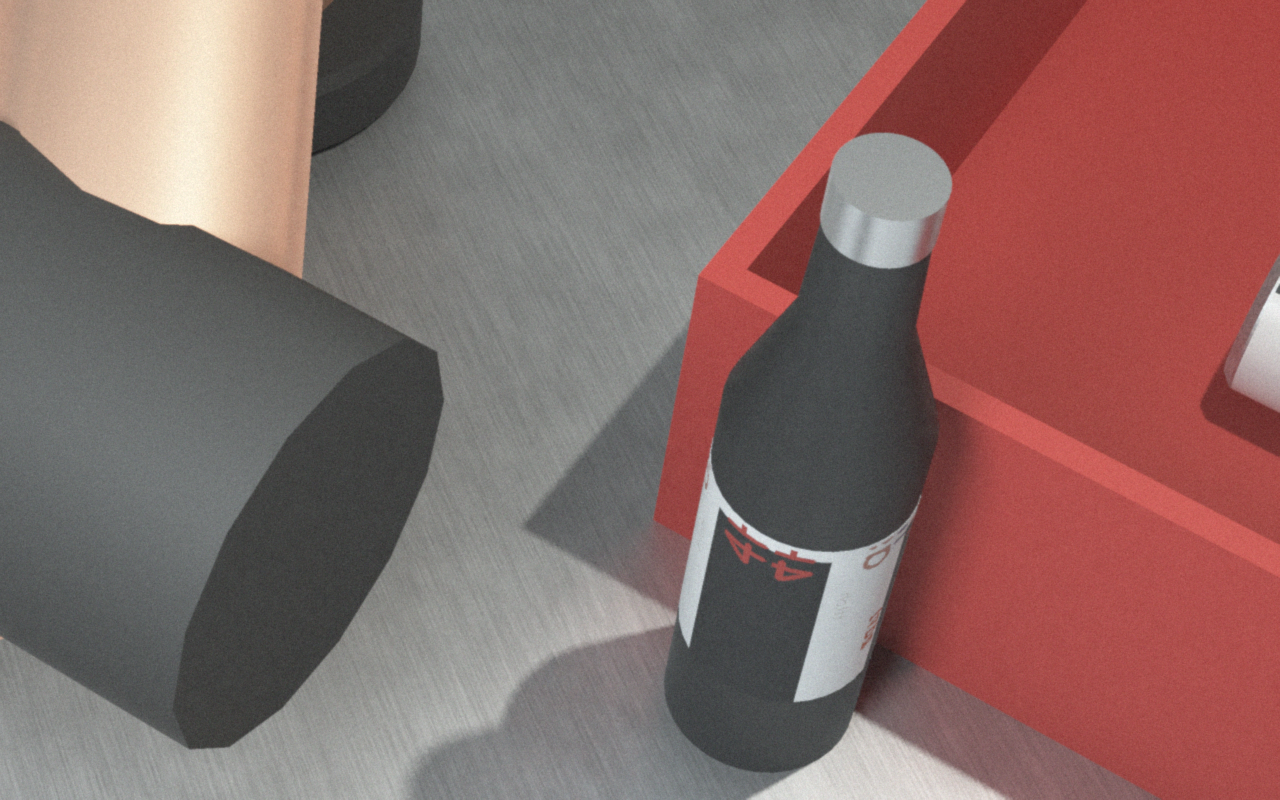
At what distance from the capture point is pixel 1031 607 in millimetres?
797

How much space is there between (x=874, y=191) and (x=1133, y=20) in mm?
429

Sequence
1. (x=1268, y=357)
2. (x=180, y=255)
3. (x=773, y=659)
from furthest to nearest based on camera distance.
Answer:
(x=1268, y=357)
(x=773, y=659)
(x=180, y=255)

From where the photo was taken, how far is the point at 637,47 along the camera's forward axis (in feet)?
3.32

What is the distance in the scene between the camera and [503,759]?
0.81 metres

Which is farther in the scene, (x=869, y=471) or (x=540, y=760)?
(x=540, y=760)

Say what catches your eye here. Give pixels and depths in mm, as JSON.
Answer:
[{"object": "bottle", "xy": [814, 477], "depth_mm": 706}]

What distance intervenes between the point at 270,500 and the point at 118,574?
36 millimetres

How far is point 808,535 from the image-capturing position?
2.367 ft

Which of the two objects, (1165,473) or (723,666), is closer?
(723,666)

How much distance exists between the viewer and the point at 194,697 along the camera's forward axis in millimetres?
586

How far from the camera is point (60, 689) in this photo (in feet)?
2.65

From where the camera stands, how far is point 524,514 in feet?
2.85

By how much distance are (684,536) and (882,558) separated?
0.454 ft

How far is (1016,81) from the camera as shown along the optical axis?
3.292ft

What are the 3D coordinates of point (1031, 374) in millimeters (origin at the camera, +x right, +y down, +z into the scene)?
(135, -9, 925)

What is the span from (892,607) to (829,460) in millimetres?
143

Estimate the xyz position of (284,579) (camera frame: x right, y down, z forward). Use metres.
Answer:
(-0.080, 0.040, 0.601)
